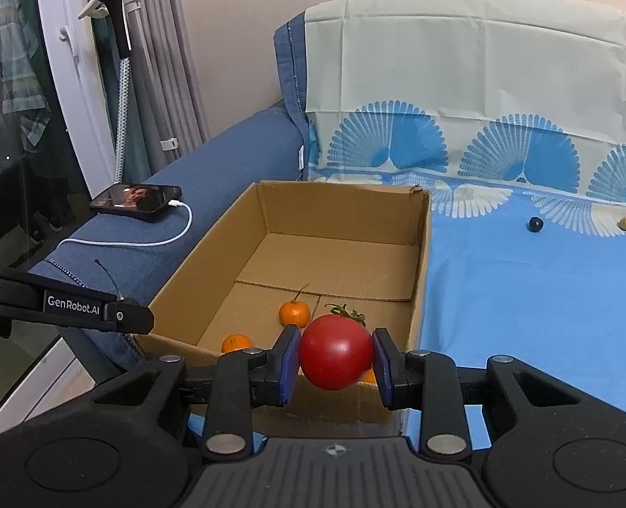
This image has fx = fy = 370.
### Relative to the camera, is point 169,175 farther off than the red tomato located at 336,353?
Yes.

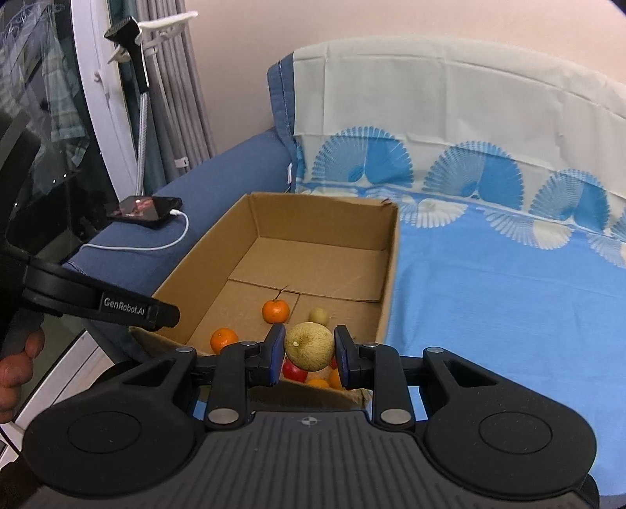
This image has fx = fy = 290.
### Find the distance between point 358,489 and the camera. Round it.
4 cm.

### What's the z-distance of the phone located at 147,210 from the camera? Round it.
45 cm.

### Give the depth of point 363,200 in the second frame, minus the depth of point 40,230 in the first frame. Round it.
-109 cm.

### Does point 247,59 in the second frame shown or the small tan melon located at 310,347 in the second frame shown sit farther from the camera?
Point 247,59 in the second frame shown.

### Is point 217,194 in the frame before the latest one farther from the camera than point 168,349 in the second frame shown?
Yes.

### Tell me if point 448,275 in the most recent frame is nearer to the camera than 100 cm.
Yes.

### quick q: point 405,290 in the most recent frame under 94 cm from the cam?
Yes.

